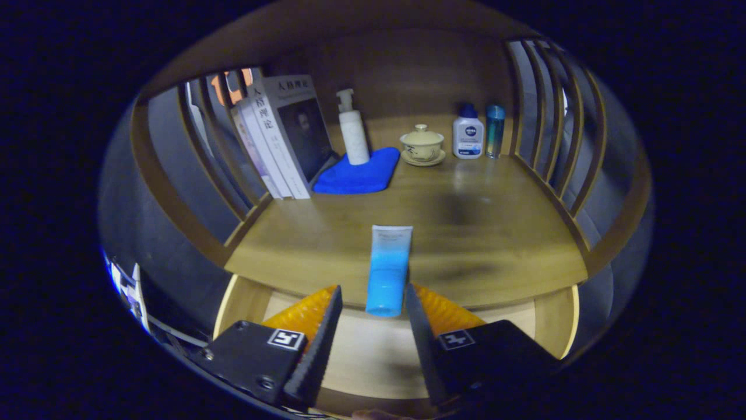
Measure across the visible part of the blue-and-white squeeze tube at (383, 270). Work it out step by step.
Physical size ~ 3.2 cm
Endpoints: (370, 269), (406, 272)
Apparent size = sqrt((406 - 370)**2 + (272 - 269)**2) = 36 px
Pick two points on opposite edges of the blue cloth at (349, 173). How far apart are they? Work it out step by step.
Physical size ~ 14.2 cm
Endpoints: (317, 179), (394, 167)
Apparent size = sqrt((394 - 317)**2 + (179 - 167)**2) = 78 px
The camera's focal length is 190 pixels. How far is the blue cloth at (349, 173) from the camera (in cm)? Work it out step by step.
Distance from the camera = focal length * physical size / apparent size = 190 * 14.2 / 78 = 34.6 cm
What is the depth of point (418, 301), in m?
0.112
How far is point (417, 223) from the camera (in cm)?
23.3
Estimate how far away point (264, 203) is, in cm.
32.4
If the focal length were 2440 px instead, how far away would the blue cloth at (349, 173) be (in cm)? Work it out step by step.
Distance from the camera = focal length * physical size / apparent size = 2440 * 14.2 / 78 = 444.2 cm
